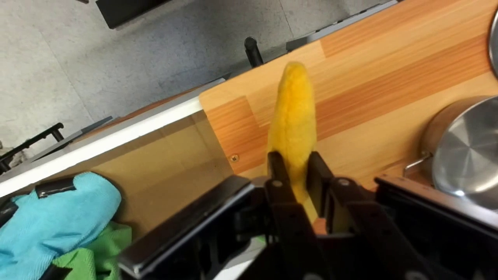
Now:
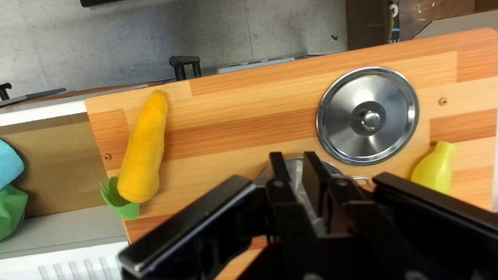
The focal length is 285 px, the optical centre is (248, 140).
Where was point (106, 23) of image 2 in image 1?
[136, 40]
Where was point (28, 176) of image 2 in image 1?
[127, 206]
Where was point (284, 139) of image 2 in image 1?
[448, 84]
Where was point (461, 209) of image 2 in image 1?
on the gripper
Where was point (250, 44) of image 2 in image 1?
[286, 22]
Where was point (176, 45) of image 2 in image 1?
[210, 44]
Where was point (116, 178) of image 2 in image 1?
hidden
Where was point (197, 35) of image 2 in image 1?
[229, 28]
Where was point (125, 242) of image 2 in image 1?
hidden
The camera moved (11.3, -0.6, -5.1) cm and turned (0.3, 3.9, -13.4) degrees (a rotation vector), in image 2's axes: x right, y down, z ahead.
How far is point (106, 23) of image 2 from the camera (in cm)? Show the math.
Match in image 1: (136, 40)
Lens distortion: small
Corrected for the turn = (136, 40) rotated by (-0.3, -3.9, 13.4) degrees = (140, 13)
Shift in x = 140 - 106 = 34 px
Pixels from centre = 140 - 248 = -108 px
Depth = (focal length · move right - pixels from centre · move ahead) / shift = (285 · 11.3 - (-108) · (-5.1)) / 34 = (3220.5 - 550.8) / 34 = 2669.7 / 34 = 78.5 cm
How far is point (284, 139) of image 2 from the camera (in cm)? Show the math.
Match in image 1: (448, 84)
Lens distortion: small
Corrected for the turn = (448, 84) rotated by (-0.3, -3.9, 13.4) degrees = (427, 131)
Shift in x = 427 - 284 = 143 px
Pixels from centre = 427 - 248 = 179 px
Depth = (focal length · move right - pixels from centre · move ahead) / shift = (285 · 11.3 - 179 · (-5.1)) / 143 = (3220.5 - (-912.9)) / 143 = 4133.4 / 143 = 28.9 cm
